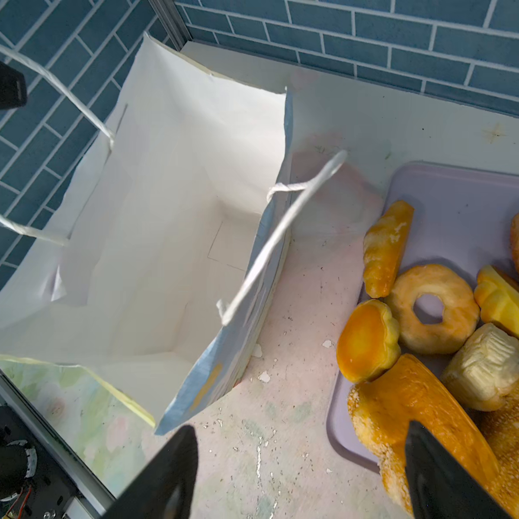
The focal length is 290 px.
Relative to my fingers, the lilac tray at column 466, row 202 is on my right.
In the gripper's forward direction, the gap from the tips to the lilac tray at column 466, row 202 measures 34 centimetres.
